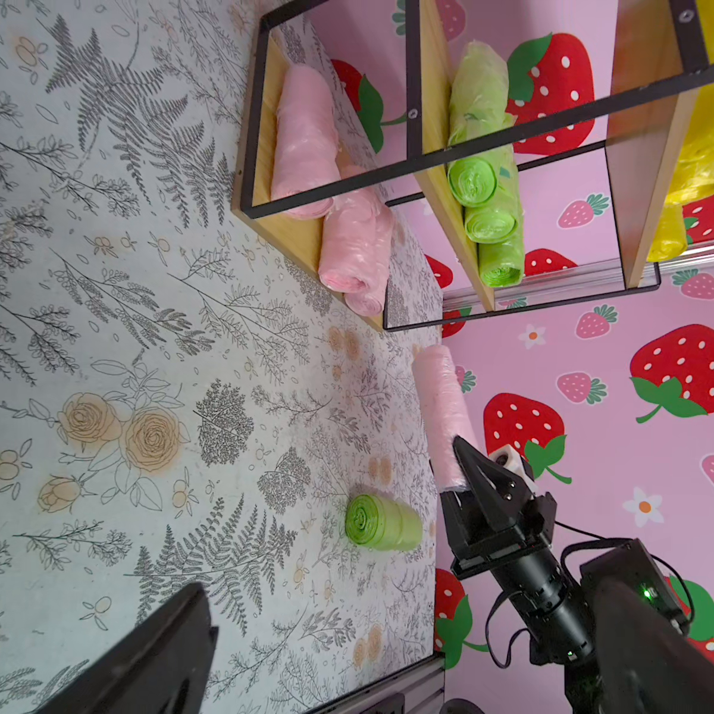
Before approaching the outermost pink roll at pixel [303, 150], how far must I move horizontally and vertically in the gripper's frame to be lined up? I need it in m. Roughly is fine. Move the gripper 0.10 m left and 0.09 m up.
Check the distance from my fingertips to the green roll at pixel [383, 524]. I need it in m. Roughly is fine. 0.37 m from the fingertips.
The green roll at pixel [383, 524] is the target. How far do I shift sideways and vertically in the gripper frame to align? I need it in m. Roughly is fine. The in-plane displacement from the gripper axis to the green roll at pixel [383, 524] amounts to 0.03 m left and 0.26 m down.
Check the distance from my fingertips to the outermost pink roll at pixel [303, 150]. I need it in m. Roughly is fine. 0.37 m from the fingertips.
